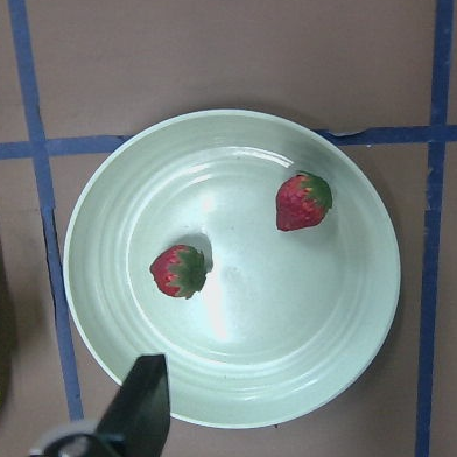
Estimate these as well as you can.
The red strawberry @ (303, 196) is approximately 3.1 centimetres in width.
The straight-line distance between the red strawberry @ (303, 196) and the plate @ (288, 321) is 9.0 centimetres.
